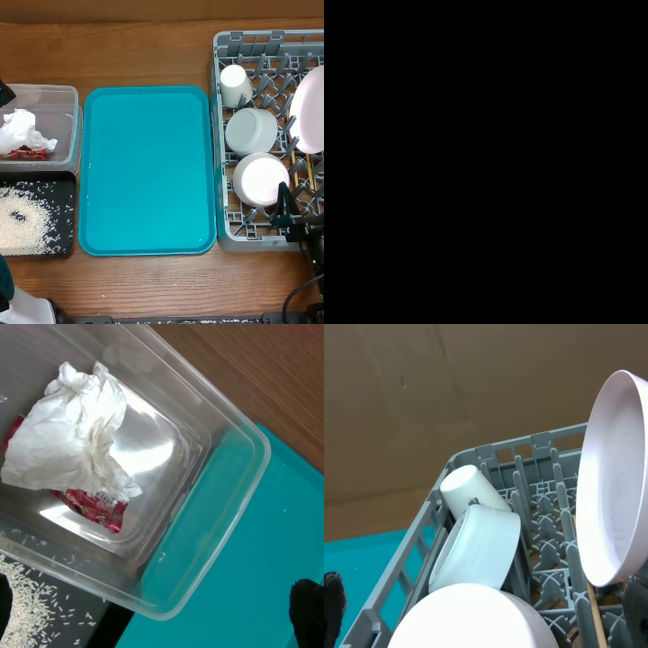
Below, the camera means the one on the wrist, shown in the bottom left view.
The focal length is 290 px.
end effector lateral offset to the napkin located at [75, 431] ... 0.069 m left
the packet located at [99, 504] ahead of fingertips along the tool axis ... 0.171 m
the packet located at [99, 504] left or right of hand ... Left
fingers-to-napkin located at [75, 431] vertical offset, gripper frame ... 0.002 m up
